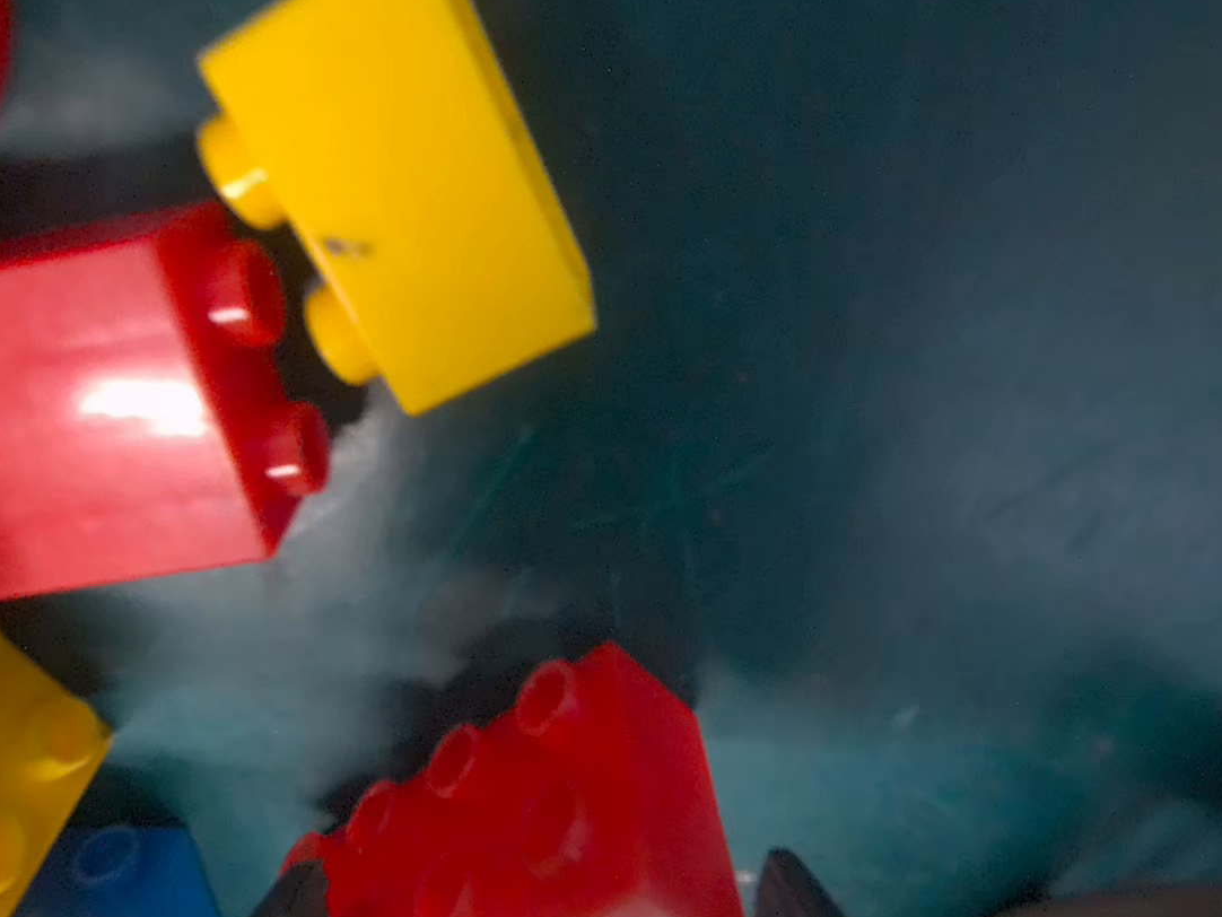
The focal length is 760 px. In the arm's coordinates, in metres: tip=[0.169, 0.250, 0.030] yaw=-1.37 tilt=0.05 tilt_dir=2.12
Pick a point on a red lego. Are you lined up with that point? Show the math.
Red lego: pixel (533, 901)
Going straight down, the gripper lands at: (517, 910)
Gap right in the picture ≈ 0.002 m
Gap up in the picture ≈ 0.009 m
Picture right, in the arm's axes = (cos(yaw), sin(yaw)) = (cos(-1.37), sin(-1.37)) = (0.199, -0.980)
Picture up, in the arm's axes = (-sin(yaw), cos(yaw)) = (0.980, 0.199)
Move = gap right × picture right + gap up × picture up = 0.002 × (0.199, -0.980) + 0.009 × (0.980, 0.199) = (0.009, 0.000) m
New position = tip + move = (0.169, 0.250) + (0.009, 0.000) = (0.178, 0.250) m
Length of the move = √(0.009² + 0.000²) = 0.009 m
Lined up (within 0.02 m)? 0.009 < 0.02, so yes
